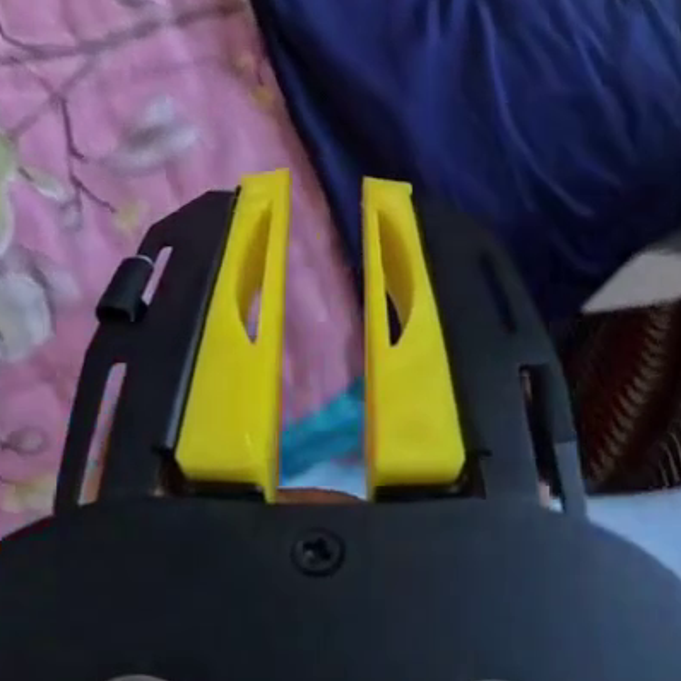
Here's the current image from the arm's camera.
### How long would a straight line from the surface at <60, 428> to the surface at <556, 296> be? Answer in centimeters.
31.0 centimeters.

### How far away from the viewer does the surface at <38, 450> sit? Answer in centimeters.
21.0 centimeters.

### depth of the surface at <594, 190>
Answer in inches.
12.0 inches.

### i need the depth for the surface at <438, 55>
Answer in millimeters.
264 millimeters.

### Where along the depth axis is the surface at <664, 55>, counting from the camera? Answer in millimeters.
322 millimeters.

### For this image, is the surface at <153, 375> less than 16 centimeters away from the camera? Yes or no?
Yes.

